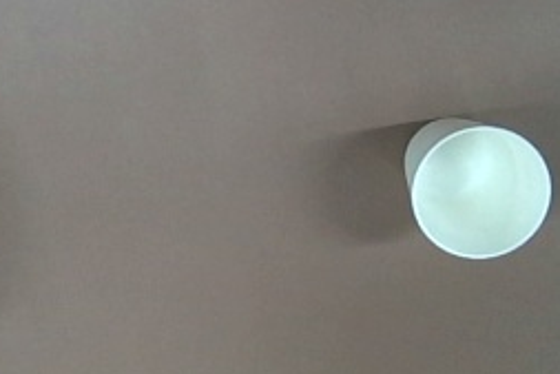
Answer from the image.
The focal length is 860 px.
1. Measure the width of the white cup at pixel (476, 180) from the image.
0.076 m
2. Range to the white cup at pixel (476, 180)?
0.486 m
